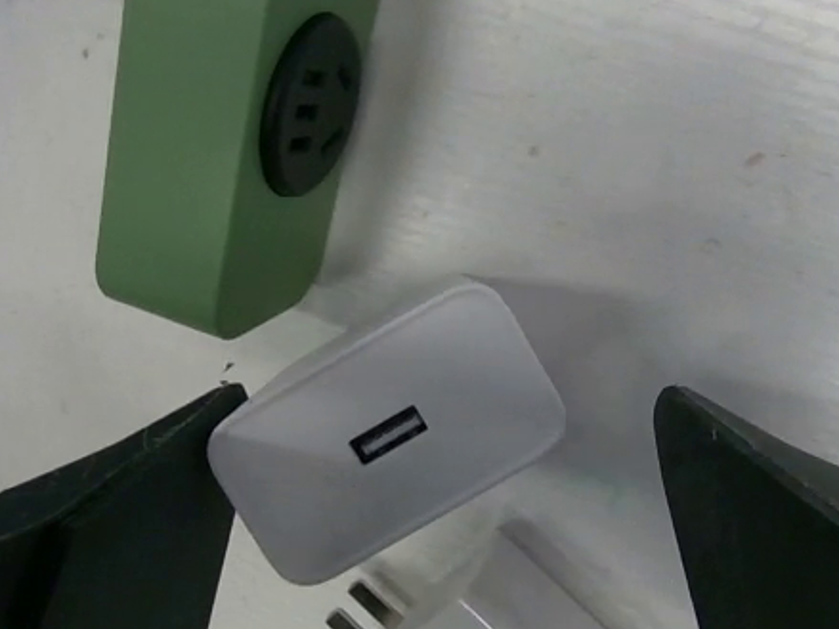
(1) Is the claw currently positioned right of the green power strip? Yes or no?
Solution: yes
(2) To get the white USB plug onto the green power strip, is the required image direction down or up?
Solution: up
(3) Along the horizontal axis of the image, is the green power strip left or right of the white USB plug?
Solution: left
